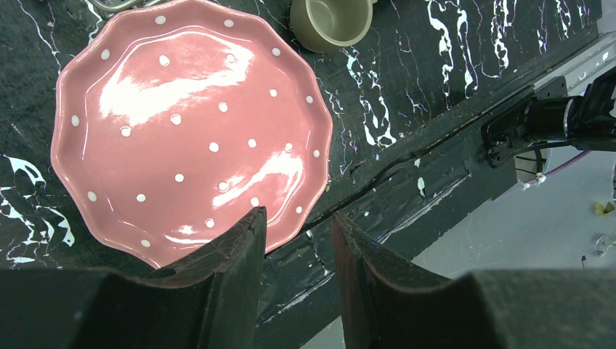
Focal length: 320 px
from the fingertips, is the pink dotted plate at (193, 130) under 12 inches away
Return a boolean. True
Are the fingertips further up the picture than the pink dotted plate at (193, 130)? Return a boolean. False
